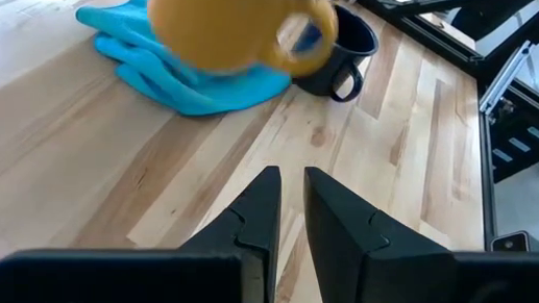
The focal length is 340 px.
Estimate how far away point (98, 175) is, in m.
0.29
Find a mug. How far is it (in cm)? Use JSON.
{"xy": [220, 8], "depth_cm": 19.2}
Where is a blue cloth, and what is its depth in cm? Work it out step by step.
Location: (199, 94)
Edge pixels: (82, 7), (252, 105)
Size in the image = √((252 - 82)² + (105 - 7)²) = 196 px
True size ≈ 21.6 cm
Distance = focal length × true size / size in the image = 340 × 21.6 / 196 = 37.5 cm
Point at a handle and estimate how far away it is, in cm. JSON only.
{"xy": [316, 10], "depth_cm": 20.5}
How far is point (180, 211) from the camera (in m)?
0.30
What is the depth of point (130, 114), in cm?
34.3
